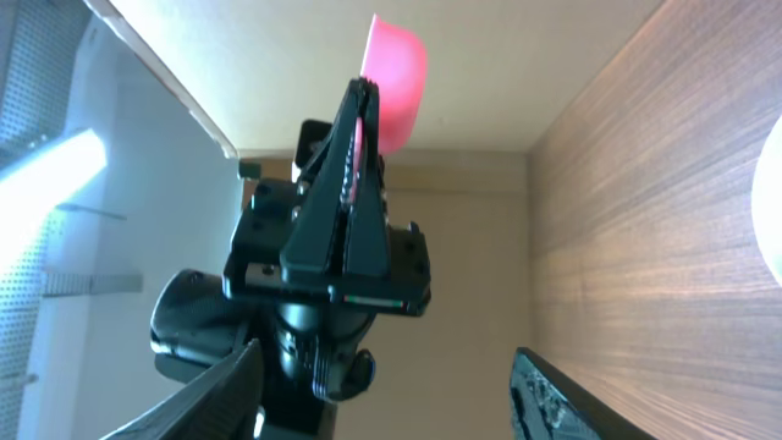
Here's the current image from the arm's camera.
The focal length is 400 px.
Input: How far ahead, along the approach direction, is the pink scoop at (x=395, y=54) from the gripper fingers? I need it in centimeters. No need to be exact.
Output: 15
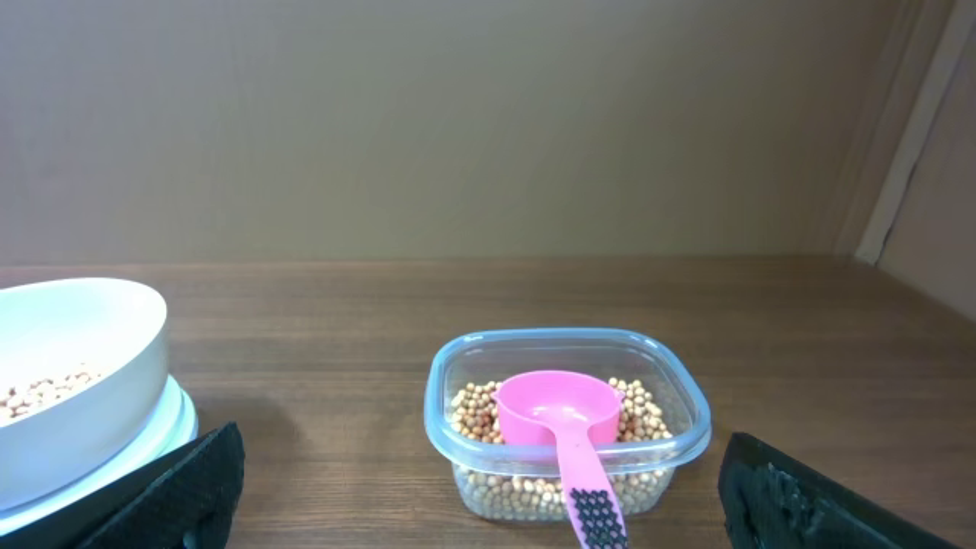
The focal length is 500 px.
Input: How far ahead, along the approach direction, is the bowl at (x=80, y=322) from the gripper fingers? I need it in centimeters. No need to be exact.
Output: 23
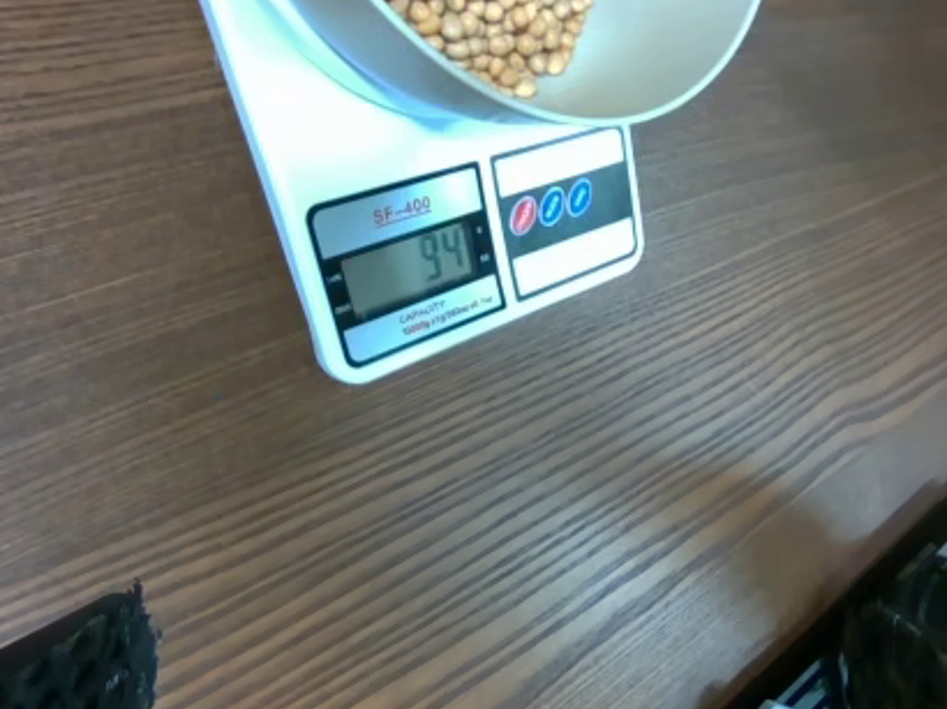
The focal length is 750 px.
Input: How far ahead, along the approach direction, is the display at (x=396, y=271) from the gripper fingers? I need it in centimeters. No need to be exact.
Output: 17
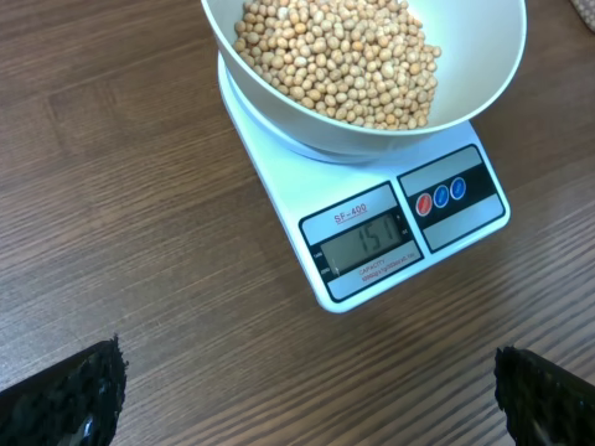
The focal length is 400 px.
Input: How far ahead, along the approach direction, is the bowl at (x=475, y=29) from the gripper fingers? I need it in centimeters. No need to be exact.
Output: 19
